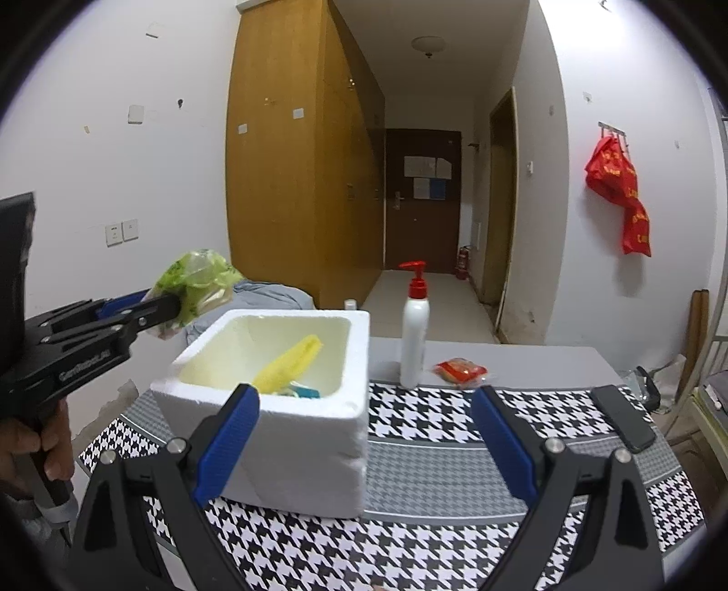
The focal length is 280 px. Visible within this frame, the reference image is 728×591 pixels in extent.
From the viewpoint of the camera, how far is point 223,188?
54.88 inches

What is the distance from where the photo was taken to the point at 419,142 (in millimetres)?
3258

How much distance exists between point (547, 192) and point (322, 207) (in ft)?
4.207

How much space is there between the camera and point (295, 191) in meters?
1.355

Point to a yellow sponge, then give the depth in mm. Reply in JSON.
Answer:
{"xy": [291, 362], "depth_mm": 232}

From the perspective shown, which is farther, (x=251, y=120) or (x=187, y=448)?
(x=251, y=120)

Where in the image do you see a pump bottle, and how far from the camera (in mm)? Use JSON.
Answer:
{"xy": [415, 332], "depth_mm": 398}

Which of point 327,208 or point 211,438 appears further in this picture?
point 327,208

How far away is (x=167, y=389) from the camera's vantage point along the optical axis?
17.4 cm

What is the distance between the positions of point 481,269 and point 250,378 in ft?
9.664

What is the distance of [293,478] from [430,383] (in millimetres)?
309

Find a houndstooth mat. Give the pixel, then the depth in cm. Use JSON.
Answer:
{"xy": [432, 423], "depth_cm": 36.1}

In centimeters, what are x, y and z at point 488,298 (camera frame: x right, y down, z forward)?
(131.6, -12.3, 275.1)

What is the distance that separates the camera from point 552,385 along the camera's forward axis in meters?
0.411

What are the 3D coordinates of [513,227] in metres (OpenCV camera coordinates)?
(1.127, -0.618, 1.835)

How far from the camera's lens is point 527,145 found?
139.1 cm

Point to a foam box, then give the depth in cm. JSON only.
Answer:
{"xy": [291, 437], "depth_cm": 17.0}

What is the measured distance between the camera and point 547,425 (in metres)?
0.325

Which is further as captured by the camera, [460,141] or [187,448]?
[460,141]

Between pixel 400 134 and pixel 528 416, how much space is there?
3.896 meters

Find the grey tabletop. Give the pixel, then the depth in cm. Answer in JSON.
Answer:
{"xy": [523, 359], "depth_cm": 49.3}

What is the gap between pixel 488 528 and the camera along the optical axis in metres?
0.200
